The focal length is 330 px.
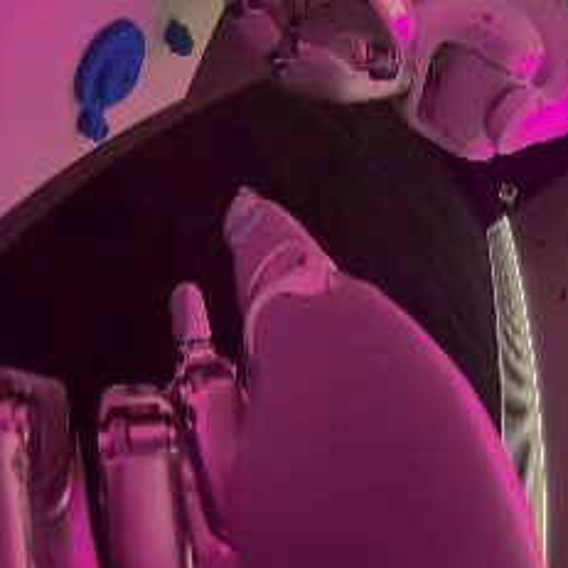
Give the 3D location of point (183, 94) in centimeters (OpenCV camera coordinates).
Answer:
(-11.9, -18.6, 37.1)

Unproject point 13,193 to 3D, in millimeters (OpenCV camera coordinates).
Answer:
(-201, -64, 199)

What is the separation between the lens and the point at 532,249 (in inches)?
77.62

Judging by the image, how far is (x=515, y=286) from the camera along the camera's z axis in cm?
187.9

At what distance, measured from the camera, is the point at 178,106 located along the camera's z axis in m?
0.39

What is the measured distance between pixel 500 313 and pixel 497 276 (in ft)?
1.07

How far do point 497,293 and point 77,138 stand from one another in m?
2.35

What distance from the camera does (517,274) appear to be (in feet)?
6.35

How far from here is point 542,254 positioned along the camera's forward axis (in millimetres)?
1878

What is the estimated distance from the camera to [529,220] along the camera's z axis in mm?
2177

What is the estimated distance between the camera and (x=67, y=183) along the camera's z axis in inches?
10.59

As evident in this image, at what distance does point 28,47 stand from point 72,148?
4.28 inches

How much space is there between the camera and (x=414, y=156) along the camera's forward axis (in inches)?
80.27

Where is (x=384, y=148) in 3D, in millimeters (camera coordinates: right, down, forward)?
(570, -632, 1813)

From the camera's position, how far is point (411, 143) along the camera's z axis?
210.5 centimetres
